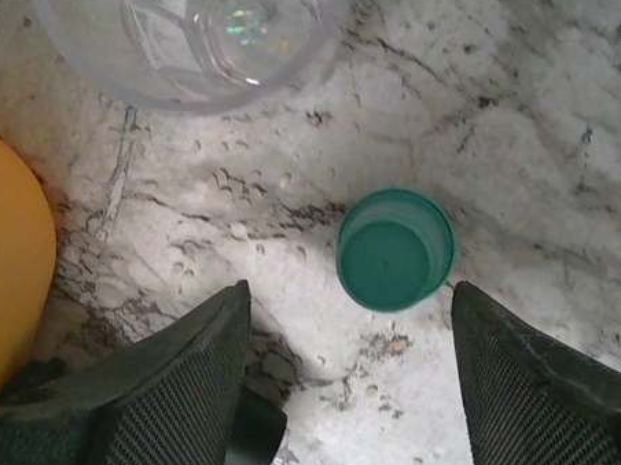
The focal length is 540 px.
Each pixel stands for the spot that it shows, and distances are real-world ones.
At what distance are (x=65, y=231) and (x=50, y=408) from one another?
0.131 meters

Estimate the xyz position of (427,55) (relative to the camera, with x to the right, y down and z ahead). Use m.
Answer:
(0.036, -0.055, 0.164)

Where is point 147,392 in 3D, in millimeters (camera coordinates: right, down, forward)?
(-24, 24, 81)

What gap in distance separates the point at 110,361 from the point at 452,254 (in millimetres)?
103

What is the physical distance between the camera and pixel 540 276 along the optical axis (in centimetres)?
16.6

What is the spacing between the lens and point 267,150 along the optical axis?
0.576ft

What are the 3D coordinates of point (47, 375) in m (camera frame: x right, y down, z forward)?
(-0.082, 0.045, 0.176)

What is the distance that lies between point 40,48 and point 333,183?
10.6cm

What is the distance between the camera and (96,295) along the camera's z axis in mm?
192

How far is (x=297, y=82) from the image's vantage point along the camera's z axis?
0.563 feet

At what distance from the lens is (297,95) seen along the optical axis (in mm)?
172

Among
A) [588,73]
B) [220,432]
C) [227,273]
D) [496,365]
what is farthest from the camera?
[227,273]

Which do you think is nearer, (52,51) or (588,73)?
(588,73)

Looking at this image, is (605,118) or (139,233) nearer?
(605,118)

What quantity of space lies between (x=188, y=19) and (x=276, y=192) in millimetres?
61

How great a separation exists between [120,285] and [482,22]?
0.480ft

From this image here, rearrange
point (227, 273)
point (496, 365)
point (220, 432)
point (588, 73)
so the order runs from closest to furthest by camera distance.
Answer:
point (496, 365), point (220, 432), point (588, 73), point (227, 273)

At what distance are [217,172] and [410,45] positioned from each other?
0.240 ft

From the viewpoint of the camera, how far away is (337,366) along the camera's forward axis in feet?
0.594

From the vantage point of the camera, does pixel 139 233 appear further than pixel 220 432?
Yes

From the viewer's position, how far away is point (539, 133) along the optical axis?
0.161 metres

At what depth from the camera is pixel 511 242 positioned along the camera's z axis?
166mm

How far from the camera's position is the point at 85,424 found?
6.5cm
